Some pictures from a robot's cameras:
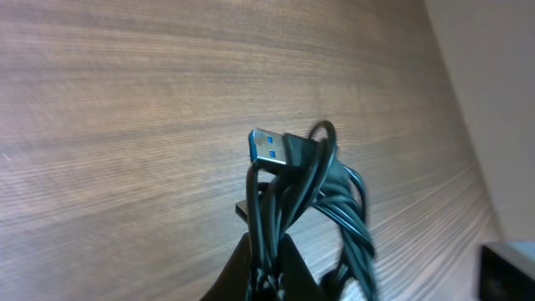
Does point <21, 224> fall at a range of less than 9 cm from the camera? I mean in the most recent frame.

no

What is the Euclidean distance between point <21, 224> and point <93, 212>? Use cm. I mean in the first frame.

4.0 cm

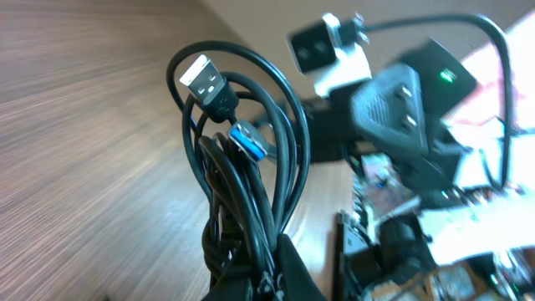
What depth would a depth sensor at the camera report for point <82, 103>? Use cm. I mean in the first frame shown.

21.2 cm

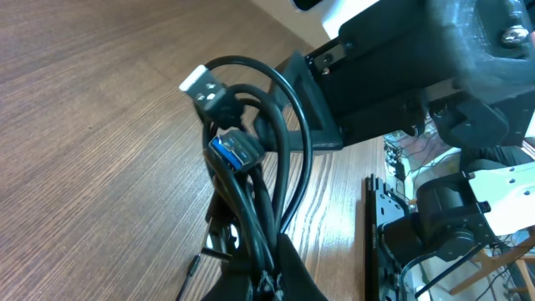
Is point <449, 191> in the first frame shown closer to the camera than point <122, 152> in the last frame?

no

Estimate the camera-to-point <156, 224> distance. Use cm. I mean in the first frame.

22.3 cm

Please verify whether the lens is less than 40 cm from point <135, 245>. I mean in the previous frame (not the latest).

yes

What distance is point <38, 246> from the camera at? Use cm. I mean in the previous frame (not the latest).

23.6 cm

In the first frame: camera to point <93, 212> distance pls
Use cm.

20.0 cm

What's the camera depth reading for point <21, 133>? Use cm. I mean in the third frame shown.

26.4 cm

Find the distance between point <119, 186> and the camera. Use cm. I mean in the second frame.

31.7 cm

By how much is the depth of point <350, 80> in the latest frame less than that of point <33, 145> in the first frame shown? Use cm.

2.8 cm

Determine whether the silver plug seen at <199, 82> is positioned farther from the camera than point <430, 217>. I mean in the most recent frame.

no

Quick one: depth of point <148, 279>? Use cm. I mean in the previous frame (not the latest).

27.9 cm

